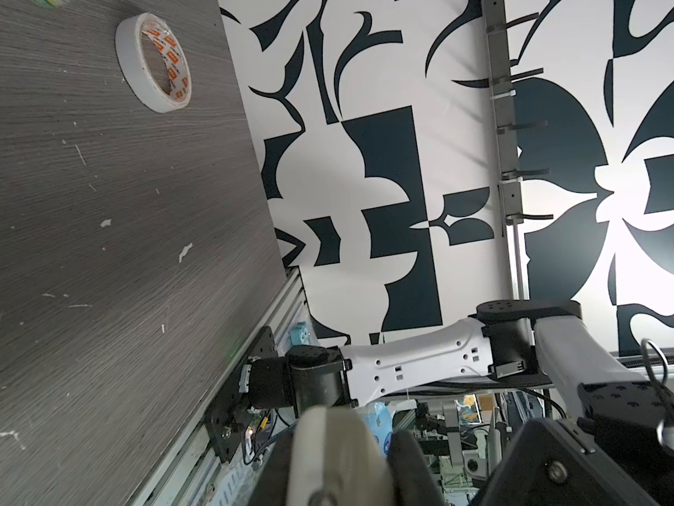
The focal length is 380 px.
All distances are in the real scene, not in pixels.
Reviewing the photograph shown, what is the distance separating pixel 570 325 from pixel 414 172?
377 millimetres

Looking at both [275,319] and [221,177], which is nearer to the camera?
[221,177]

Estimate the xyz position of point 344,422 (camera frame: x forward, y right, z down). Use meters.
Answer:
(0.078, 0.002, 0.032)

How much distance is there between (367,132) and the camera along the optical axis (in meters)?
0.70

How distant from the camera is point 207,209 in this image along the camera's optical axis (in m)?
0.50

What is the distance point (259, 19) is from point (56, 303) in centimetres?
58.4

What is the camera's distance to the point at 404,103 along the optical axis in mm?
677

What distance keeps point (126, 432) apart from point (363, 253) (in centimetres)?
52.9

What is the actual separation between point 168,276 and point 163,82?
0.701 feet

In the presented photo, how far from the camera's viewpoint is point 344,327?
835 mm

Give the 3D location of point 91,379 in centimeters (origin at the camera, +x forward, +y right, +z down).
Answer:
(30.5, -19.6, 9.3)

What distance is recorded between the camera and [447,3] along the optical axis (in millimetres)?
618

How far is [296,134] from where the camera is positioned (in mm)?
724

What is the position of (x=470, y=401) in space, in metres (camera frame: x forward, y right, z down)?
(0.829, 0.295, 0.301)

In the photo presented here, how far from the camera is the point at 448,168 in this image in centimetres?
69.8

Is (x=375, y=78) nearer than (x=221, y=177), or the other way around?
(x=221, y=177)

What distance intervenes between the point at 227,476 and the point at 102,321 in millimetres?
250

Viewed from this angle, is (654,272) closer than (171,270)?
No

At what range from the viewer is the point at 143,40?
1.336ft

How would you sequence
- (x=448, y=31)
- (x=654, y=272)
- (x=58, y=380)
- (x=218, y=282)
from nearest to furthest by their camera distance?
(x=58, y=380) → (x=218, y=282) → (x=448, y=31) → (x=654, y=272)

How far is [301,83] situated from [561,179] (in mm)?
504

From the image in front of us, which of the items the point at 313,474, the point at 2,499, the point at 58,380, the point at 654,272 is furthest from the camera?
the point at 654,272

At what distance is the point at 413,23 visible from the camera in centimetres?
63.5
